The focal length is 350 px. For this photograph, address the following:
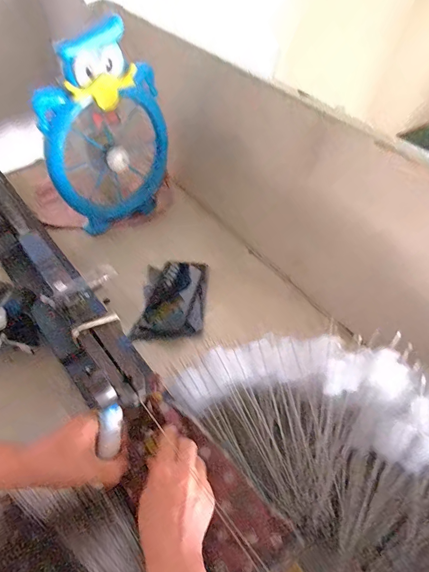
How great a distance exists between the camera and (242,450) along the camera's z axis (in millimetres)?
425

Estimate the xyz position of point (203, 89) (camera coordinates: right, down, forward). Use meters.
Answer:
(-0.027, -0.333, 0.694)

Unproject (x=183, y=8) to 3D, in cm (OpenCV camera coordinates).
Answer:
(-10.4, -79.4, 119.9)

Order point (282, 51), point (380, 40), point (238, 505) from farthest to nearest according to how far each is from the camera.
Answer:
point (380, 40) > point (282, 51) > point (238, 505)

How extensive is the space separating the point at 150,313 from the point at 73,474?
0.31 metres

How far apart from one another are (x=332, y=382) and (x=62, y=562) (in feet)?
1.21

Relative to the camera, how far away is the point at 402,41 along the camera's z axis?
195.4cm

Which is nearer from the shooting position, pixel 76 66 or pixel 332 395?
pixel 332 395

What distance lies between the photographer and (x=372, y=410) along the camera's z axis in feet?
1.27

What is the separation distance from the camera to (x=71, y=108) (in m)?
0.58

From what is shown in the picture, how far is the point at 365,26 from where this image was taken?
5.855 feet

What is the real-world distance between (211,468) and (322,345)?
7.39 inches

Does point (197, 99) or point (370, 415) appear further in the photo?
point (197, 99)

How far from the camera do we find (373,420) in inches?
15.19

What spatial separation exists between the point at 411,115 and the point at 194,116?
217.1 cm

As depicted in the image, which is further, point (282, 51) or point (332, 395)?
point (282, 51)

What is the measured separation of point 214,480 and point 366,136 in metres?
0.44

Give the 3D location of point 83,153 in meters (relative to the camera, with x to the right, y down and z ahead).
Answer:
(-0.236, -0.223, 0.648)

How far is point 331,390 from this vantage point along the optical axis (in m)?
0.39

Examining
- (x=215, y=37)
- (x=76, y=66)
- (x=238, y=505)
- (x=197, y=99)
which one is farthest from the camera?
(x=215, y=37)

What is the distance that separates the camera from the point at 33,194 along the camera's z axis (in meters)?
0.78

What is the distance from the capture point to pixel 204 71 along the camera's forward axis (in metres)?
0.69

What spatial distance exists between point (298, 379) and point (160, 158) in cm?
50.8
